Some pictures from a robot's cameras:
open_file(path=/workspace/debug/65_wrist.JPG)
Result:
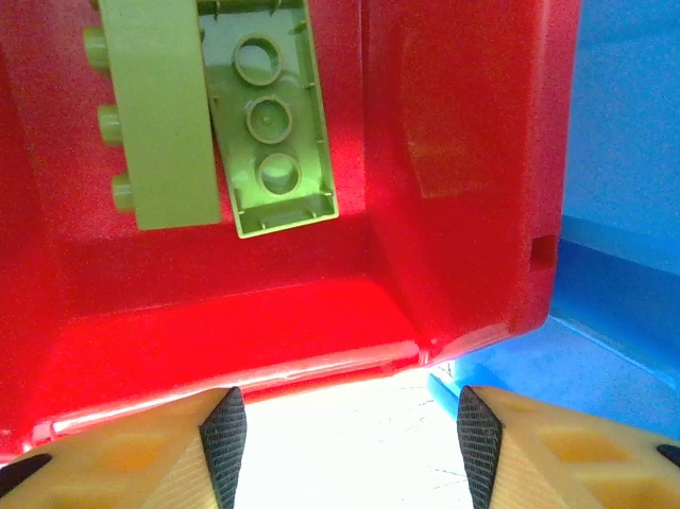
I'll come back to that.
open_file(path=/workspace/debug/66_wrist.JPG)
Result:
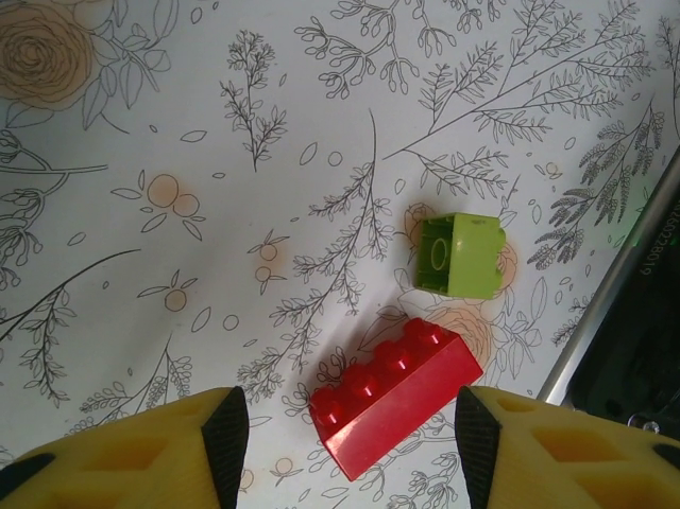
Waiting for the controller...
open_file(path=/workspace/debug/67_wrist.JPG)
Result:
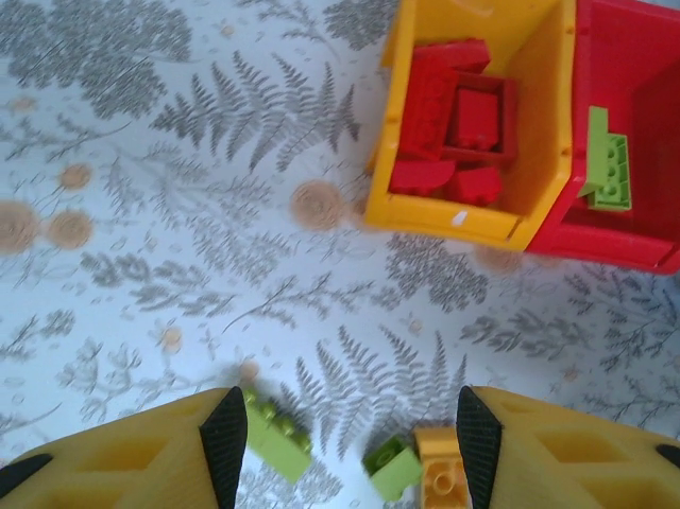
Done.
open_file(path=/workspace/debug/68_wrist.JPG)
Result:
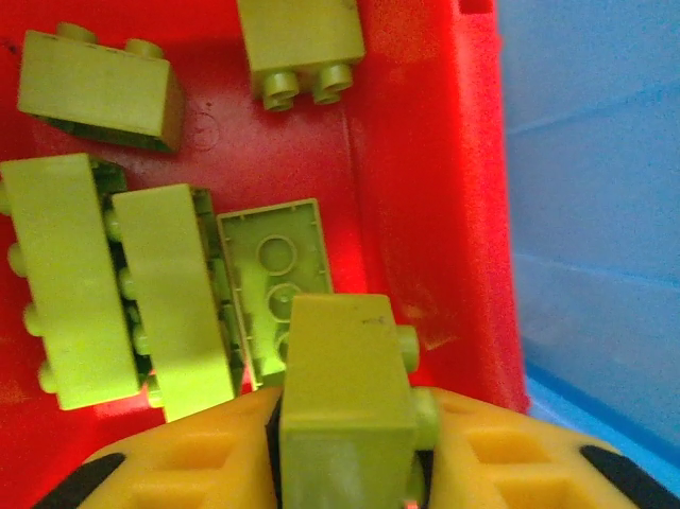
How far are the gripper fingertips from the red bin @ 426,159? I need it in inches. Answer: 2.3 inches.
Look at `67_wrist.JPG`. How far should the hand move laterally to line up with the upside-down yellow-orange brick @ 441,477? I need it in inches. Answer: Right: 2.5 inches.
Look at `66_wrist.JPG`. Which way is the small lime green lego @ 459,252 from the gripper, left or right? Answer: Right.
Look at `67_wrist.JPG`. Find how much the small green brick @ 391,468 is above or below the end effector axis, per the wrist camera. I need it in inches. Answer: Down: 6.4 inches.
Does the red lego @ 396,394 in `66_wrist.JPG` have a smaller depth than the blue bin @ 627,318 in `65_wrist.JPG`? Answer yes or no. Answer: No.
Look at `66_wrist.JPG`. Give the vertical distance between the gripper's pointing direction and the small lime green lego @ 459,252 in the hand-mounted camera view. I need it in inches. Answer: Up: 0.2 inches.
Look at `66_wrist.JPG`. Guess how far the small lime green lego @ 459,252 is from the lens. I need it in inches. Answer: 6.0 inches.
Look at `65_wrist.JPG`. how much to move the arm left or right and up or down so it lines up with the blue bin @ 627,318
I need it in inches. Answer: Right: 2.4 inches, up: 0.8 inches.
